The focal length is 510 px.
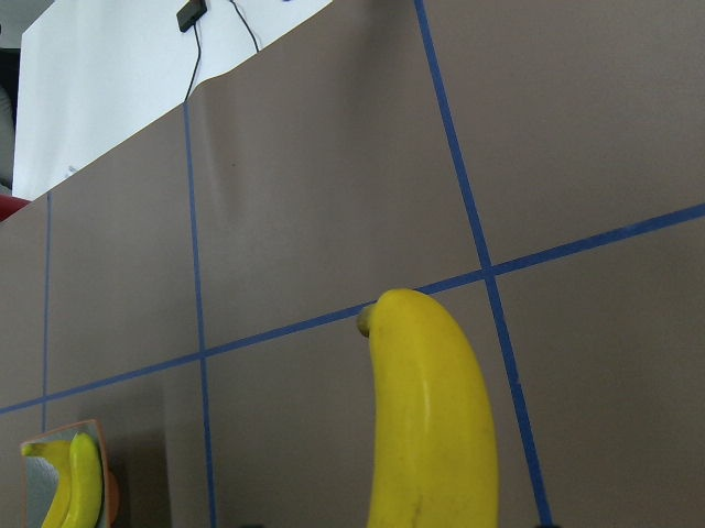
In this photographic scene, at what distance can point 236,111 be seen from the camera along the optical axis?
72.9 centimetres

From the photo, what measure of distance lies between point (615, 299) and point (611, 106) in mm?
173

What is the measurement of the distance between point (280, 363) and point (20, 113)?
49.49 inches

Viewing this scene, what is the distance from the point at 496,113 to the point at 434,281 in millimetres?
179

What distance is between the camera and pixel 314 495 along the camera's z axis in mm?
549

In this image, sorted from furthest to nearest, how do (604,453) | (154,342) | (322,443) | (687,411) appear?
(154,342) > (322,443) > (604,453) > (687,411)

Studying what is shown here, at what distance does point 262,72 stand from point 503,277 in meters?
0.454

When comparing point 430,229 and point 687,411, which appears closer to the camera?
point 687,411

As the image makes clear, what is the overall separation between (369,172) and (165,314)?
1.230 ft

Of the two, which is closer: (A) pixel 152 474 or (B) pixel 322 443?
(B) pixel 322 443

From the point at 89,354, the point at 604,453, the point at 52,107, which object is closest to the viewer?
the point at 604,453

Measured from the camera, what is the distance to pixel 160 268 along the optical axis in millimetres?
763

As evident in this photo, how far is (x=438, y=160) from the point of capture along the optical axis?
537 millimetres

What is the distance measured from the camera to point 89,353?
2.709 feet

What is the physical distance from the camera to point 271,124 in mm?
685

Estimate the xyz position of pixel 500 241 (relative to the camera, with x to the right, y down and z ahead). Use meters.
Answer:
(0.141, -0.020, 0.486)

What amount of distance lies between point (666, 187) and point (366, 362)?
1.057ft

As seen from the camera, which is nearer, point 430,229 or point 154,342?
point 430,229

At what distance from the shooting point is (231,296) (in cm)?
66.9

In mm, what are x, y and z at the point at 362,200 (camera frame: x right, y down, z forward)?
(12, -71, 582)

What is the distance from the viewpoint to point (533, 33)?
1.650ft

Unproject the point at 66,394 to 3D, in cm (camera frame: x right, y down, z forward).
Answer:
(-47.6, 22.0, 84.3)

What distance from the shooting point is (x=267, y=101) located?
696 mm
